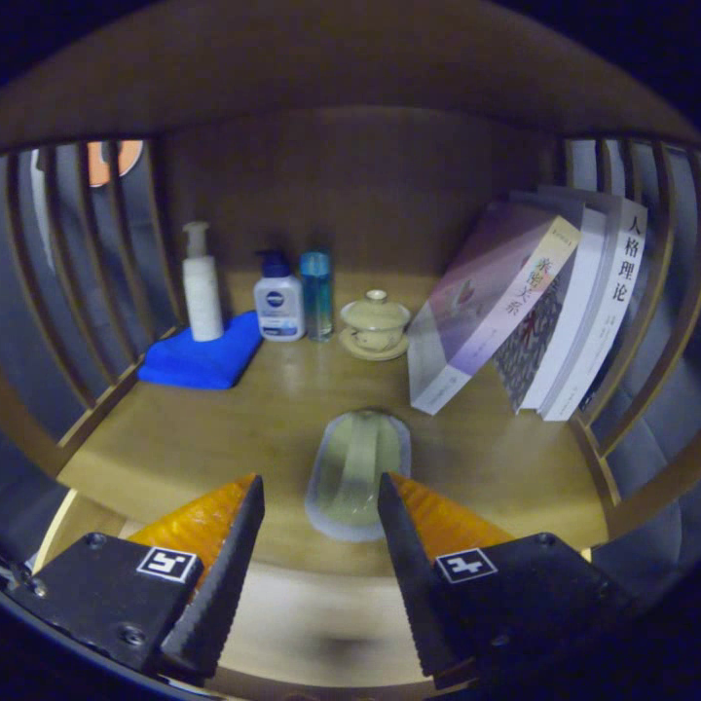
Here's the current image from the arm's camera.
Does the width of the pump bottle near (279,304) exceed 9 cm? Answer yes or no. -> No.
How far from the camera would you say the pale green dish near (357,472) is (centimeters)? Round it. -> 19 cm.
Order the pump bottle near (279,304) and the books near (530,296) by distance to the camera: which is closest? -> The books.
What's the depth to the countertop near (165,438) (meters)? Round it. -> 0.27 m.
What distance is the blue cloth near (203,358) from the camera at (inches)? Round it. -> 14 in.
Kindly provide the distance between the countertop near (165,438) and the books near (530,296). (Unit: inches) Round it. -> 14 in.
